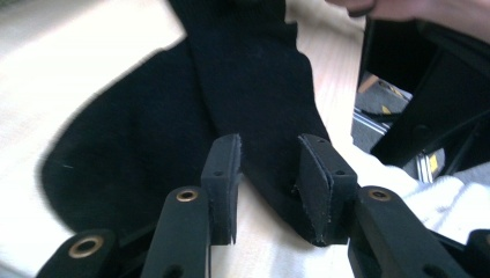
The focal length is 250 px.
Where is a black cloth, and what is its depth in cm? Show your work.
Pixel: (218, 87)
Edges: (81, 113), (321, 123)
Apparent size = √((321 − 81)² + (123 − 113)²) = 240 px
Real size ≈ 14.1 cm
Depth = focal length × real size / apparent size = 250 × 14.1 / 240 = 14.7 cm
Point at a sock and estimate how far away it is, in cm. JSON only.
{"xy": [254, 70], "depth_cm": 18.0}
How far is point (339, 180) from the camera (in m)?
0.073
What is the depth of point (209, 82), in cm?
16.3
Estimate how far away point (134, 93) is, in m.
0.132
